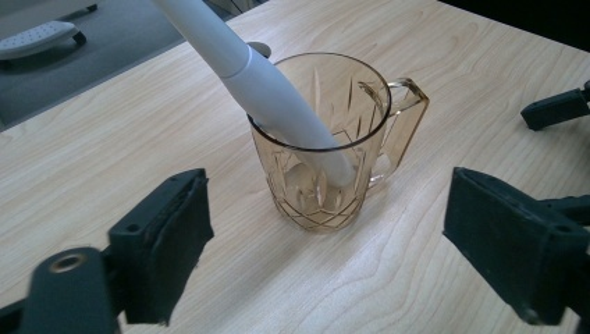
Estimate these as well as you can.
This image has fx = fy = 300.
est. distance the cut-pattern mug near column 327, row 149 to the spot at pixel column 426, row 283	123 mm
distance from camera to the cut-pattern mug near column 327, row 149	138 mm
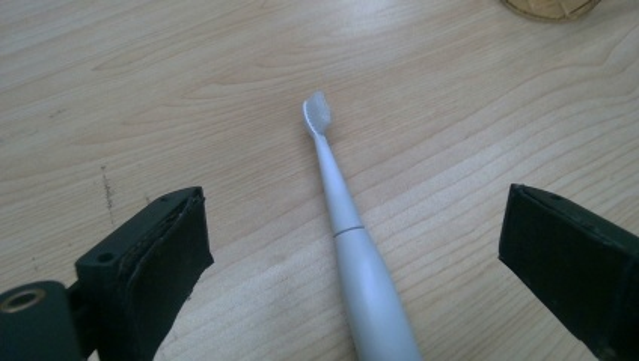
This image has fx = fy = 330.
est. distance the spot at pixel column 137, row 328 to the toothbrush near column 354, row 248	101 mm
distance from camera to the toothbrush near column 354, row 248	149 mm
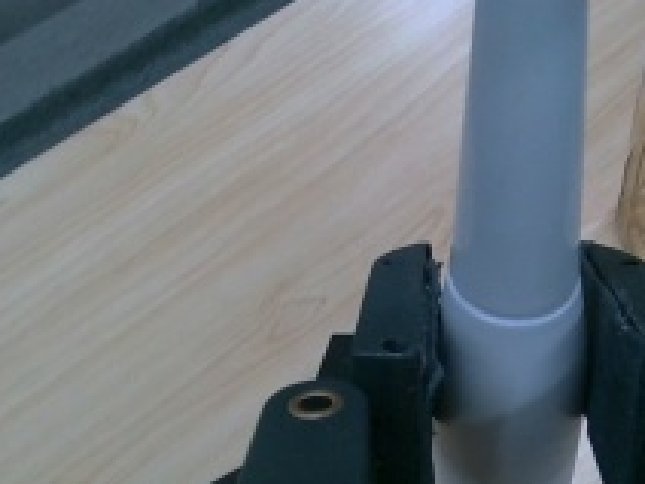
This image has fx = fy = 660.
est. distance the spot at pixel column 247, row 156 to the spot at pixel column 111, row 296	101 mm
distance from camera to the spot at pixel column 50, row 35	1468 mm
